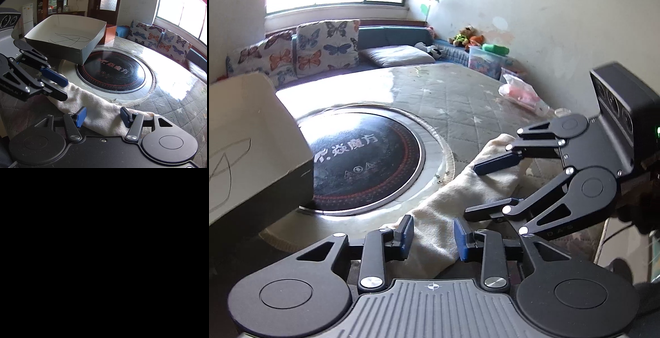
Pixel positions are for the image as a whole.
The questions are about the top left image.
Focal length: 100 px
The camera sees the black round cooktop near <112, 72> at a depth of 27 centimeters.
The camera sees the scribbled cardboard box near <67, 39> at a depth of 32 centimeters.
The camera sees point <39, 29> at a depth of 28 centimeters.
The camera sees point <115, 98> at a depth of 20 centimeters.
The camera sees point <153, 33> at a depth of 138 centimeters.
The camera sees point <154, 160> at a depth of 3 centimeters.
